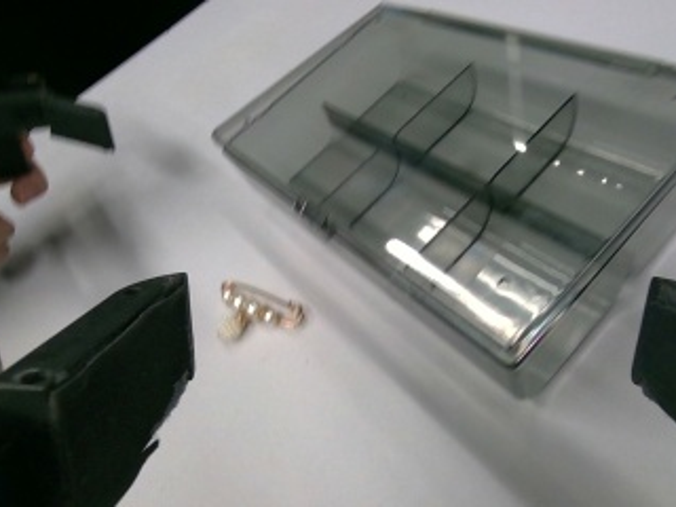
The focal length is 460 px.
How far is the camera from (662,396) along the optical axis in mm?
79

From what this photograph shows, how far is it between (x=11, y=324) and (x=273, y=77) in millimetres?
243

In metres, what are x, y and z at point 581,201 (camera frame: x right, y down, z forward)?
(0.106, -0.022, 0.193)

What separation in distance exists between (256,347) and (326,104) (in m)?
0.140

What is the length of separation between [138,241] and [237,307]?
0.348 feet

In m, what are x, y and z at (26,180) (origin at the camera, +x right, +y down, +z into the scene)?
(-0.184, -0.043, 0.280)

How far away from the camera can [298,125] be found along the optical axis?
0.258 meters

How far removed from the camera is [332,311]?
213 mm

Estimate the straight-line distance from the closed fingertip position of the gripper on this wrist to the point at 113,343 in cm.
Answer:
6.5

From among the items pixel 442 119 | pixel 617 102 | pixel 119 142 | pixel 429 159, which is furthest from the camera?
pixel 119 142

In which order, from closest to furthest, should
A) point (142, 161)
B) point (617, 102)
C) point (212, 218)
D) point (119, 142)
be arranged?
point (617, 102) < point (212, 218) < point (142, 161) < point (119, 142)

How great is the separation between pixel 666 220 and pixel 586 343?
5.1 cm

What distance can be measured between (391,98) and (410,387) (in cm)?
18.1

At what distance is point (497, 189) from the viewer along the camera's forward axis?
0.696 feet

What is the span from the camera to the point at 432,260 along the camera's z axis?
0.206 metres

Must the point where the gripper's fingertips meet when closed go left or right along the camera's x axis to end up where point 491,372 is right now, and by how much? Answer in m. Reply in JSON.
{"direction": "right", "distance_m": 0.041}

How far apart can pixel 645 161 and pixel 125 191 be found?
321 mm

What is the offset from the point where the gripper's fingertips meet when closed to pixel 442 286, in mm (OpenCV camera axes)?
(30, 6, 86)

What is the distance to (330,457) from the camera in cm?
17.7

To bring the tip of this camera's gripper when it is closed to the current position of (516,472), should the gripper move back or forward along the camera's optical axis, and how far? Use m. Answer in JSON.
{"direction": "forward", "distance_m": 0.038}

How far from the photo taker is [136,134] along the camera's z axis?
37.8cm

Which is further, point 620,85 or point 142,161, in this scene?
point 142,161

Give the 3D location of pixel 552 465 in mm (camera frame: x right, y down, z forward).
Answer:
(71, 70, 146)

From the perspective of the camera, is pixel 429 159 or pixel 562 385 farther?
pixel 429 159

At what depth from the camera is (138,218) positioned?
0.312 metres

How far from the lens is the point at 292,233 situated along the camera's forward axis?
0.820ft

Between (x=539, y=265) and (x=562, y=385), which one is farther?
(x=539, y=265)
